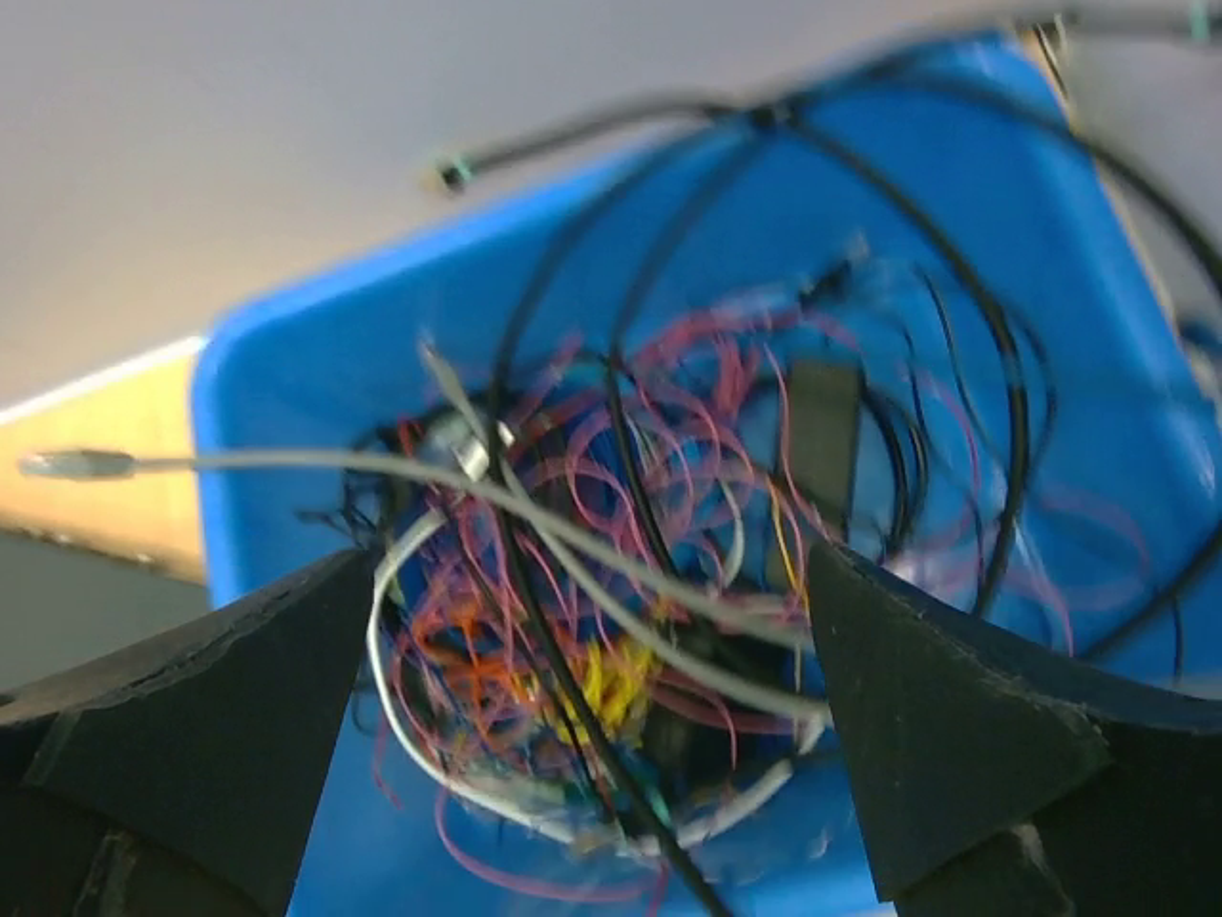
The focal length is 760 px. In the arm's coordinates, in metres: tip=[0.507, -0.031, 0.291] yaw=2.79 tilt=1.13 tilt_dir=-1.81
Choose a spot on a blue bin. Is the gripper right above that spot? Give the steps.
Blue bin: pixel (308, 367)
Where the gripper would land: (707, 610)
Offset right in the picture ~ -0.199 m
Offset up in the picture ~ 0.126 m
Picture right, in the arm's axes = (cos(yaw), sin(yaw)) = (cos(2.79), sin(2.79)) = (-0.939, 0.344)
Picture up, in the arm's axes = (-sin(yaw), cos(yaw)) = (-0.344, -0.939)
Move = offset right * picture right + offset up * picture up = -0.199 * (-0.939, 0.344) + 0.126 * (-0.344, -0.939) = (0.144, -0.187) m
Goal = tip + move = (0.507, -0.031) + (0.144, -0.187) = (0.651, -0.218) m
Length of the move = sqrt(0.144**2 + (-0.187)**2) = 0.236 m
Lined up (within 0.02 m)? 0.236 >= 0.02, so no
